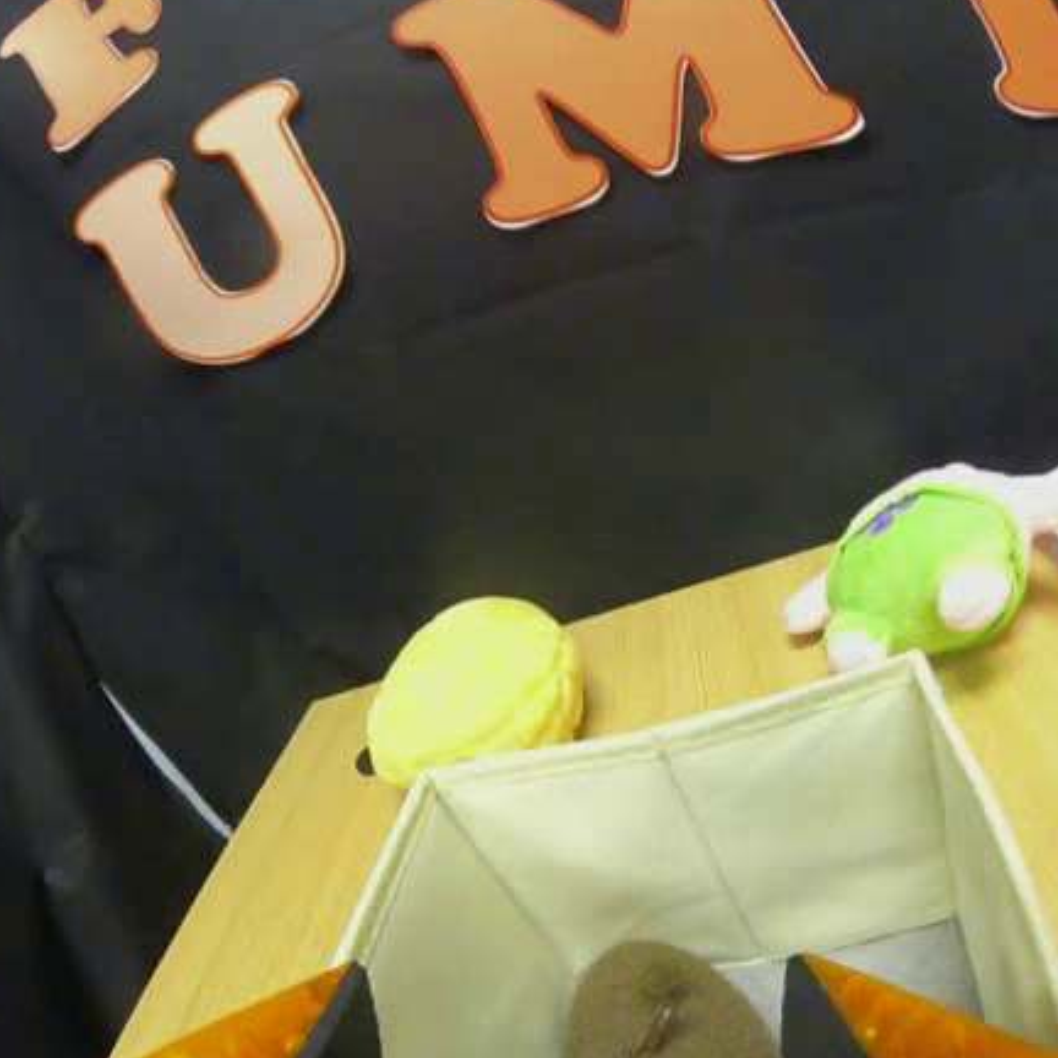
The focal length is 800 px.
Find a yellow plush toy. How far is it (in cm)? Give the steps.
Pixel: (483, 694)
Endpoints: (370, 711), (573, 654)
Apparent size = sqrt((573 - 370)^2 + (711 - 654)^2) = 211 px
Physical size ≈ 15.1 cm
Distance = focal length * physical size / apparent size = 800 * 15.1 / 211 = 57.3 cm
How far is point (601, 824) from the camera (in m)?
0.296
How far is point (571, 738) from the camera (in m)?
0.551
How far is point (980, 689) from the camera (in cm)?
44.8
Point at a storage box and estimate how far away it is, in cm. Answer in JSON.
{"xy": [777, 829], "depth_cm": 28.8}
